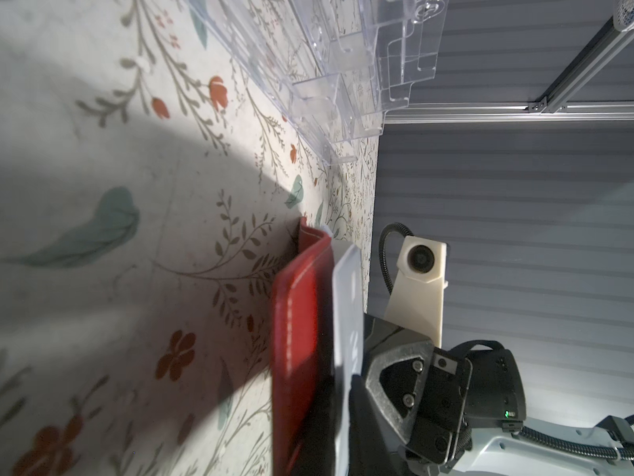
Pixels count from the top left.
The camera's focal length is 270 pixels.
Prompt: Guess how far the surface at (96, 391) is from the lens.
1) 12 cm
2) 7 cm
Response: 2

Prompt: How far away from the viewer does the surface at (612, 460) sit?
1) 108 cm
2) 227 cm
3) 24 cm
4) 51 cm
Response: 3

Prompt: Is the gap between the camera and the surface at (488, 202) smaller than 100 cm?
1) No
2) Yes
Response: 2

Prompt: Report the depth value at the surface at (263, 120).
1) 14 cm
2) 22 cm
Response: 1

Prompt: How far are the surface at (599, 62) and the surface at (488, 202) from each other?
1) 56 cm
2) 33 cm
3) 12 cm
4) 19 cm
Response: 2

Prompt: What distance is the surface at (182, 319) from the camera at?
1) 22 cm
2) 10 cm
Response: 2

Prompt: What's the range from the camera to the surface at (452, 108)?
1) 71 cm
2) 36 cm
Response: 1

